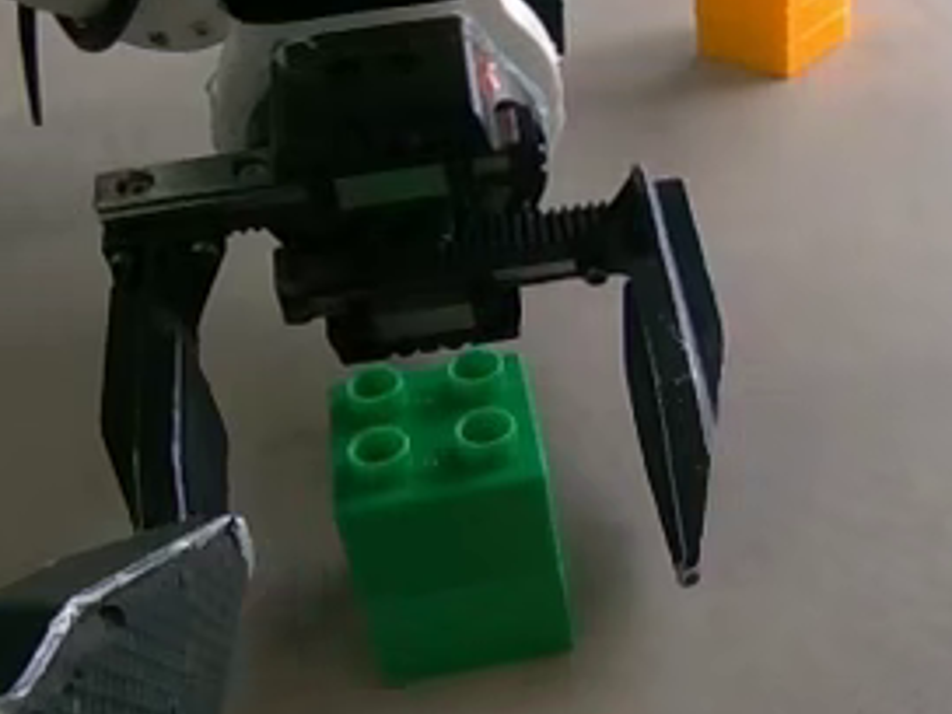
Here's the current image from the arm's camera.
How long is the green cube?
1.8 inches

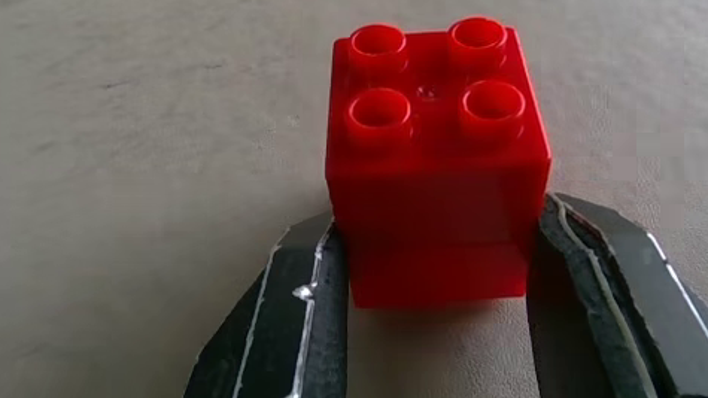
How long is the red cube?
1.8 inches

